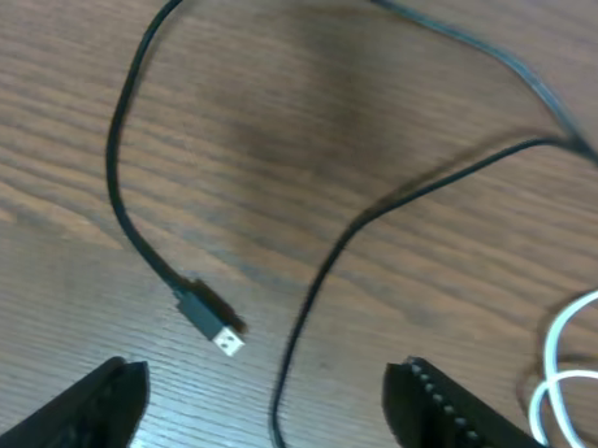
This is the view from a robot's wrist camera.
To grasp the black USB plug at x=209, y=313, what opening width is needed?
approx. 0.020m

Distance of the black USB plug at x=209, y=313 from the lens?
approx. 0.221m

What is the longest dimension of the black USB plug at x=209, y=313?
approx. 0.045m

